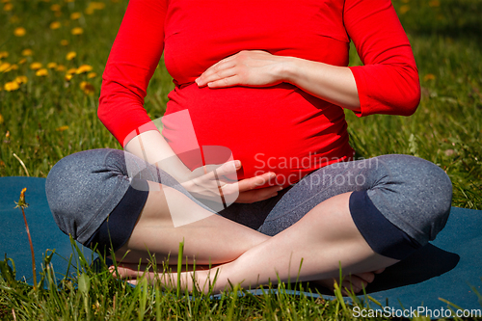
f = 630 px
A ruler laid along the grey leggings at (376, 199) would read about 71.8cm.
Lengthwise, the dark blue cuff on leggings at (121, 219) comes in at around 15.1cm.
